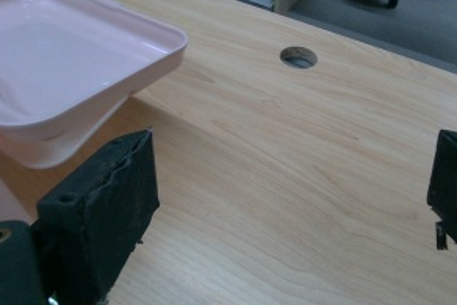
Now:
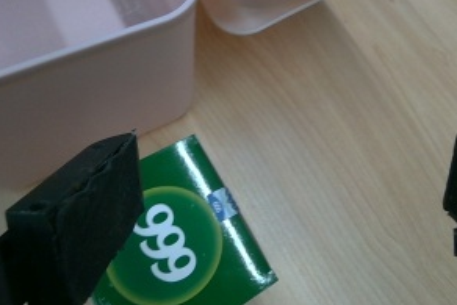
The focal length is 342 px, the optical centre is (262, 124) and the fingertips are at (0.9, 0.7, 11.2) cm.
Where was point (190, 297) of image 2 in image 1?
out of view
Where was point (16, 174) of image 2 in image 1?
out of view
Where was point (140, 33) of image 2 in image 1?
out of view
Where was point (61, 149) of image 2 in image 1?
out of view
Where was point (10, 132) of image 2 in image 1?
out of view
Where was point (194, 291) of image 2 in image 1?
out of view
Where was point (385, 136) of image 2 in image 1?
[254, 187]
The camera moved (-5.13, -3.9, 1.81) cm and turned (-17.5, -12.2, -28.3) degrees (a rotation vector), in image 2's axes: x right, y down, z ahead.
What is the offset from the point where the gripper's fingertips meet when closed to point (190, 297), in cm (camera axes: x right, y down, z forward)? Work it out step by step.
Same point in image 1: out of view, so can't triangulate
Estimated depth: about 15.3 cm
Right of the camera = (x - centre x) * depth / focal length = (190 - 262) * 15.3 / 342 = -3.2 cm
Down from the camera = (y - centre y) * depth / focal length = (297 - 124) * 15.3 / 342 = 7.7 cm
Offset = (right, down, depth) - fingertips = (-3.2, 7.7, 15.3) - (0.9, 0.7, 11.2) = (-4.1, 7.0, 4.1) cm
Between the fingers? no
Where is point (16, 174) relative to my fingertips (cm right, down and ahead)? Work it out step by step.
Same point in image 1: out of view, so can't triangulate
Estimated depth: about 20.7 cm
Right of the camera: about -15.1 cm
Down from the camera: about 3.1 cm
Offset = (right, down, depth) - fingertips = (-15.1, 3.1, 20.7) - (0.9, 0.7, 11.2) = (-16.0, 2.4, 9.5) cm
Between the fingers? no
